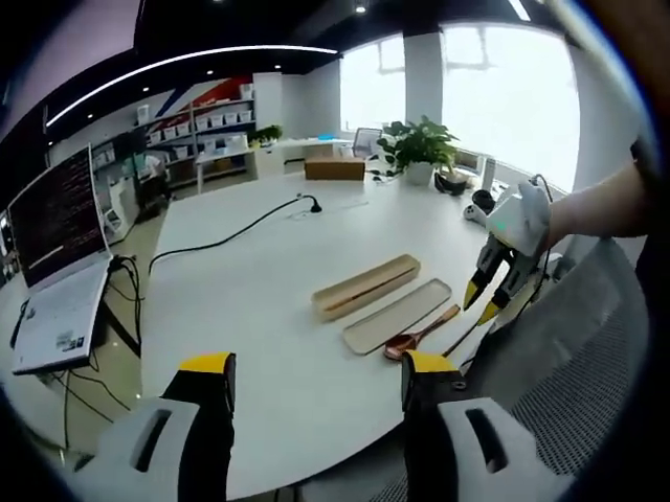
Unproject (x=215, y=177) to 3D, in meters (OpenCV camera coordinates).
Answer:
(-2.649, -1.760, 4.364)

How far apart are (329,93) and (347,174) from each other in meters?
4.178

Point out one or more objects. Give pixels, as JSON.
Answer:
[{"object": "monitor", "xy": [58, 214]}]

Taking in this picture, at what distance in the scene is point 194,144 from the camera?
4.182 m

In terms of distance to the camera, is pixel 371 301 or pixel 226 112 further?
pixel 226 112

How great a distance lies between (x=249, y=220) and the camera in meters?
0.676

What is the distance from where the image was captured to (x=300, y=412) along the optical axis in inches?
8.62

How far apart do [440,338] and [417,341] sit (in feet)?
0.134

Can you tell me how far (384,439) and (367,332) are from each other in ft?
0.549

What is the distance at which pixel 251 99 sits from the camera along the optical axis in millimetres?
4153

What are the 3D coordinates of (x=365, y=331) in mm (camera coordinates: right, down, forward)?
(53, 117, 322)

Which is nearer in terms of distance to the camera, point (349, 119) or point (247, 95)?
point (349, 119)

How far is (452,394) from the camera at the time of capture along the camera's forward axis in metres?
0.065

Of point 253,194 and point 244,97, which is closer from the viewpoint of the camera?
point 253,194

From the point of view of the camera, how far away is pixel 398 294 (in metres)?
0.384

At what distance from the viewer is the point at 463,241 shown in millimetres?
535

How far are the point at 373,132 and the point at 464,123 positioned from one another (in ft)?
3.280

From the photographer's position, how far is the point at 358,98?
3245 millimetres
